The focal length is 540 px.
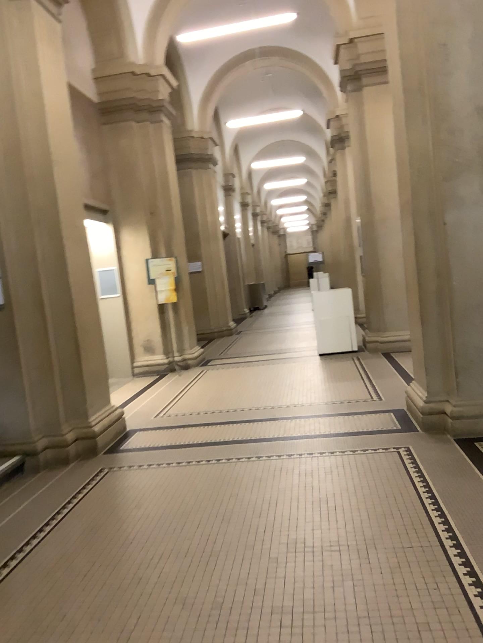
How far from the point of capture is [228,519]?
3141 millimetres

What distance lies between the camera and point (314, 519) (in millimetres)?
3021

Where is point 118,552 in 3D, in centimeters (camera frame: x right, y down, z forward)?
(-67, 126, 292)

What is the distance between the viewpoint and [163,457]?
438cm

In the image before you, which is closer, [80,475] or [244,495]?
[244,495]

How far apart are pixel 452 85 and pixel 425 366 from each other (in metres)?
2.16

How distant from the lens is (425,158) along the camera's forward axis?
163 inches

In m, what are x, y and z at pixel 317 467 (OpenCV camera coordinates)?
(0.52, 1.04, 3.81)

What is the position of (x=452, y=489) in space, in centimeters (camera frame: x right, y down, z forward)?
(124, 101, 319)

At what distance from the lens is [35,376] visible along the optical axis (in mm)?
4559

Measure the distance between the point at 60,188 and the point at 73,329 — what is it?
122 cm

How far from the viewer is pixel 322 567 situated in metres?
2.54

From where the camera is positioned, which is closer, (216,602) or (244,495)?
(216,602)

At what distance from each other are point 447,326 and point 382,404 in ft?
3.48

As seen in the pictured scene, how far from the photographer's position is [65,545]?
121 inches

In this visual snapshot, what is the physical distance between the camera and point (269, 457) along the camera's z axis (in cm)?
413

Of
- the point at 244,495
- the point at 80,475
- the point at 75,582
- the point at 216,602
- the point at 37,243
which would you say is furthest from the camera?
the point at 37,243

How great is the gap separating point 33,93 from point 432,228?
11.4 ft

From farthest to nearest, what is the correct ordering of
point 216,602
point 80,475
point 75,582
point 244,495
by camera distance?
point 80,475 > point 244,495 > point 75,582 > point 216,602

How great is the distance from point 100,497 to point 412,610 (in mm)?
2248

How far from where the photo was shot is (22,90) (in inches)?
178

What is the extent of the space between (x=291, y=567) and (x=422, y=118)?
11.0ft
